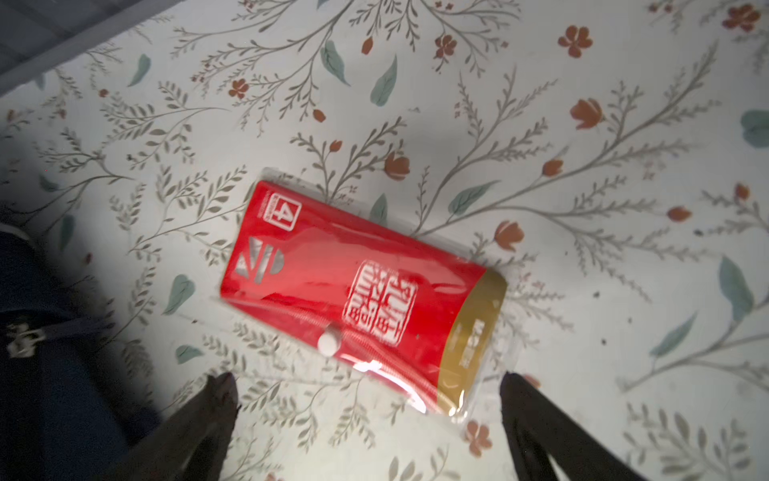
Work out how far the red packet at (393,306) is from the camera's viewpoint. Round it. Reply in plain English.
The camera is 15 centimetres from the red packet at (393,306).

